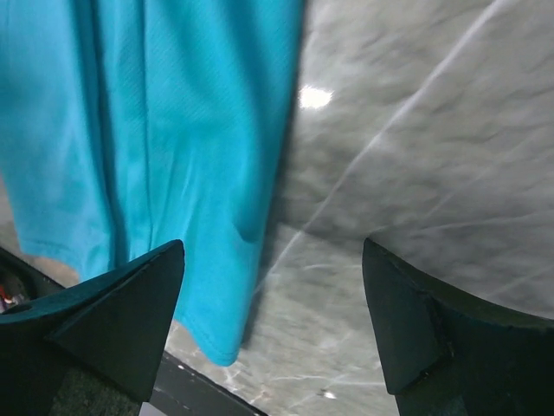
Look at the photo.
Input: Let me know the depth of the spot at pixel [131, 297].
Output: 9.9 centimetres.
Input: depth from camera for the spot at pixel [245, 55]
Output: 12.0 centimetres.
Input: What's the front-to-back distance from the spot at pixel [30, 318] to the spot at pixel [227, 311], relative to the camera?
Output: 13.5 centimetres.
